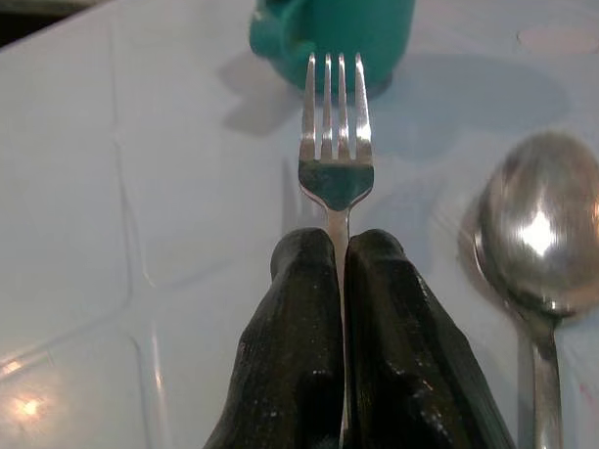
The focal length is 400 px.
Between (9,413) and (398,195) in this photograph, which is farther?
(398,195)

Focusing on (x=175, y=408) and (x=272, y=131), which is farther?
(x=272, y=131)

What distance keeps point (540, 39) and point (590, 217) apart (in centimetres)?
19.1

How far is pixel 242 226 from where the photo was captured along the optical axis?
14.4 centimetres

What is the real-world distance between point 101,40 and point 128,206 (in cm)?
19.8

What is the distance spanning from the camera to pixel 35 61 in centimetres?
26.6

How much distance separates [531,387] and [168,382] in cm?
9.3

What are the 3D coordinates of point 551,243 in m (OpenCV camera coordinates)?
(0.071, 0.005, 0.112)

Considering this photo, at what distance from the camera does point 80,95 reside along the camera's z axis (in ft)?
0.741

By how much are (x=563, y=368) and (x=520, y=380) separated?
0.039 feet

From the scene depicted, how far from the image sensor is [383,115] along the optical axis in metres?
0.193

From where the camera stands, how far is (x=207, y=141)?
0.607 ft

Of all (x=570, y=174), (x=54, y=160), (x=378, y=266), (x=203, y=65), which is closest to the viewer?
(x=378, y=266)

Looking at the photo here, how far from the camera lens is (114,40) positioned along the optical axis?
0.286 meters

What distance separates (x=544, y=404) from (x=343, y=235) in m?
0.064

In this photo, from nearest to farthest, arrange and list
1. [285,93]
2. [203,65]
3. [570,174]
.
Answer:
[570,174]
[285,93]
[203,65]

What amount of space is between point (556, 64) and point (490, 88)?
0.171ft

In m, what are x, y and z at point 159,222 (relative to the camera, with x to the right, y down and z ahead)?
(-0.053, -0.001, 0.149)

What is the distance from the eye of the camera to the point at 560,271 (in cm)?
10.9

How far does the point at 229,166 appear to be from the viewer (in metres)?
0.171

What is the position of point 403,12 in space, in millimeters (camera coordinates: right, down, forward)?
(46, -93, 174)

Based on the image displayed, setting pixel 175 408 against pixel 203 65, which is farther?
pixel 203 65

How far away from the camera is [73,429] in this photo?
0.100 m
